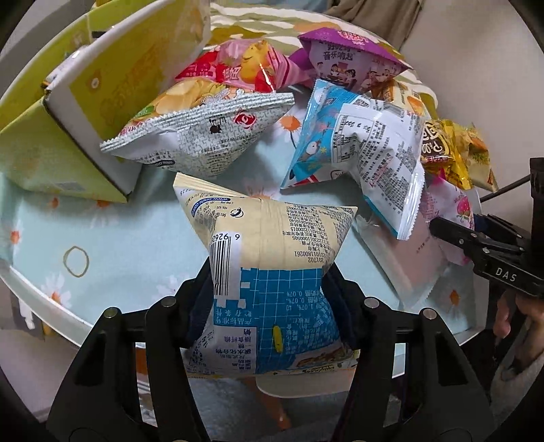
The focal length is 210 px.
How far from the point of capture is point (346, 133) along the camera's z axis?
124 millimetres

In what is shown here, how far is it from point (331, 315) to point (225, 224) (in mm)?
55

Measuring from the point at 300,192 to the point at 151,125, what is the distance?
0.129m

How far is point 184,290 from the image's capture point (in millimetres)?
75

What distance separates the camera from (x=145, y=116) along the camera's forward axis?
0.332 ft

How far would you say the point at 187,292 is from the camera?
73 mm

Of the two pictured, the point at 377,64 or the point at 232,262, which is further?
the point at 377,64

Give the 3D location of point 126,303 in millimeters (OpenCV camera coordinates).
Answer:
(-118, 78, 128)

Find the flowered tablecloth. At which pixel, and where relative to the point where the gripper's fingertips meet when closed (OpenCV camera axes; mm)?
[119, 238], offset (-132, -8, 16)

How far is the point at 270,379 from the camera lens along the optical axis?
0.386 feet

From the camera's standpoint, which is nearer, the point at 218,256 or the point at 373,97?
the point at 218,256

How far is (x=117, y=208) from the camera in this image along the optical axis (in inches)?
6.08

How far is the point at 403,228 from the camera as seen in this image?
128 mm

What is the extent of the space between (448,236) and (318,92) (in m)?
0.170

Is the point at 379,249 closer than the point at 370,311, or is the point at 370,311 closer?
the point at 370,311

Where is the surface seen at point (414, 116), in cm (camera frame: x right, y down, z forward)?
(10.8, -6.9, 11.9)

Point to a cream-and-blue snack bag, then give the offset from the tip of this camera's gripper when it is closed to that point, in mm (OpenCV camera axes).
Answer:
(272, 231), offset (1, -26, -54)

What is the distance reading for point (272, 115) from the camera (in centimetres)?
10.7

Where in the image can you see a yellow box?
[102,85]

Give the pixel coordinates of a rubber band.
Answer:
(75, 261)

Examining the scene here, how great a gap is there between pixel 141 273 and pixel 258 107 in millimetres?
149
